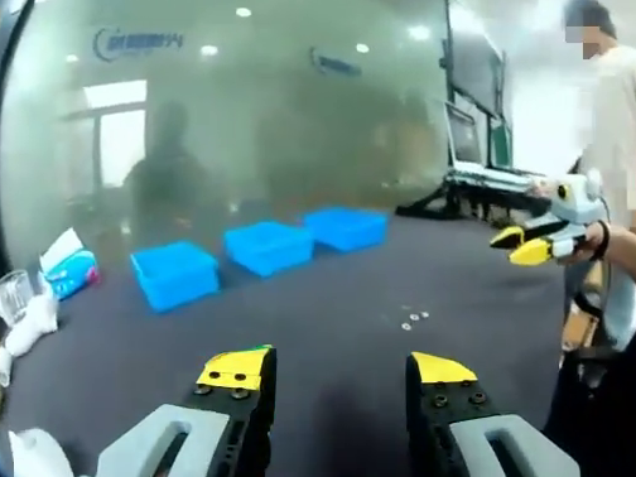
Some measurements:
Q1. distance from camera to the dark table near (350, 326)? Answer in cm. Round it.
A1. 29 cm

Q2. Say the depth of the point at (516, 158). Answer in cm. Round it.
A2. 187 cm

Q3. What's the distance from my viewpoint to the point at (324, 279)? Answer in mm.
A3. 416 mm

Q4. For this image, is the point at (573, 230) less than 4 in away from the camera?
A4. No

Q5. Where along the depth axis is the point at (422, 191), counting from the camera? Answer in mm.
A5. 1245 mm

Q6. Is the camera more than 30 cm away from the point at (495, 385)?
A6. No

